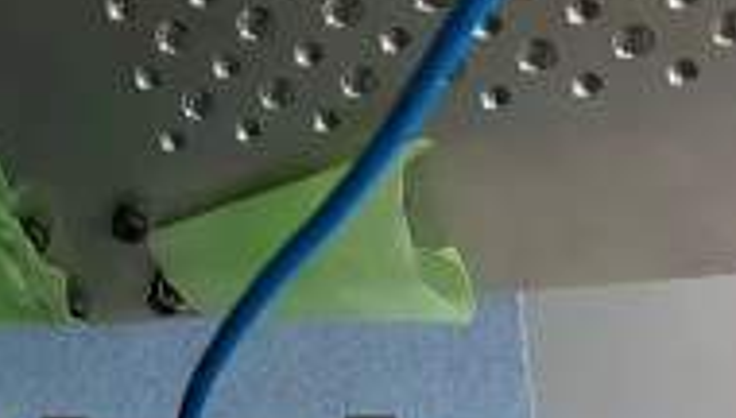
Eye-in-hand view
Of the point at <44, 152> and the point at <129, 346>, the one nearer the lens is the point at <44, 152>.
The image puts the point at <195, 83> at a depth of 28.9cm.
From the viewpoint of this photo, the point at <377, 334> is 39.7cm away.
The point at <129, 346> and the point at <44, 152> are 9.7cm apart.
